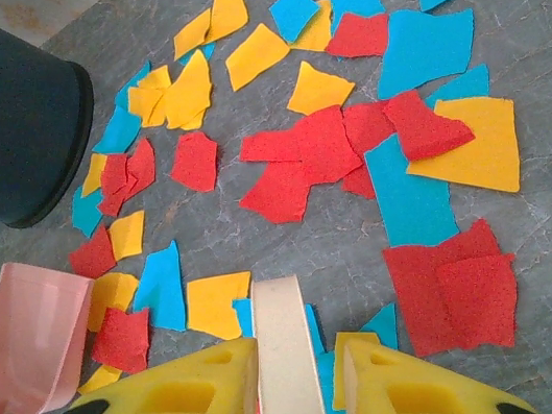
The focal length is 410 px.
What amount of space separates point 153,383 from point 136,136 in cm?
40.3

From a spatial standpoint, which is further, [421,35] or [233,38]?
[233,38]

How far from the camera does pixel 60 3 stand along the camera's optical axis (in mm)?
586

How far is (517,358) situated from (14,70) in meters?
0.52

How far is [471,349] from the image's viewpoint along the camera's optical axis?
0.22 m

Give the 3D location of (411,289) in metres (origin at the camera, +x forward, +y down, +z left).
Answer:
(0.242, 0.050, -0.082)

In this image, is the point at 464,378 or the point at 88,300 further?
the point at 88,300

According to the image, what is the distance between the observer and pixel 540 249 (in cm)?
20.8

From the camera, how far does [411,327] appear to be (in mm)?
236

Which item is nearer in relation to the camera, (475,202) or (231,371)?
(231,371)

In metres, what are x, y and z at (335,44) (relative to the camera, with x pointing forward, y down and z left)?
(0.316, -0.128, -0.047)

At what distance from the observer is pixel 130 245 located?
40.4 cm

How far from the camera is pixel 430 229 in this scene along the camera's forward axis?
0.24 m

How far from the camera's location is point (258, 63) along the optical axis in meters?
0.36

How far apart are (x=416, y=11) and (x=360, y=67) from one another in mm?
54

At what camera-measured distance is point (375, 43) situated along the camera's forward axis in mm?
296

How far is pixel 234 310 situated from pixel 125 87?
0.30 m

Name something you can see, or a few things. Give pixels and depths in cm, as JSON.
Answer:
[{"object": "dustpan", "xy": [32, 337], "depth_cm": 42.4}, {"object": "dark bin", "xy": [17, 114], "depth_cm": 43.9}]
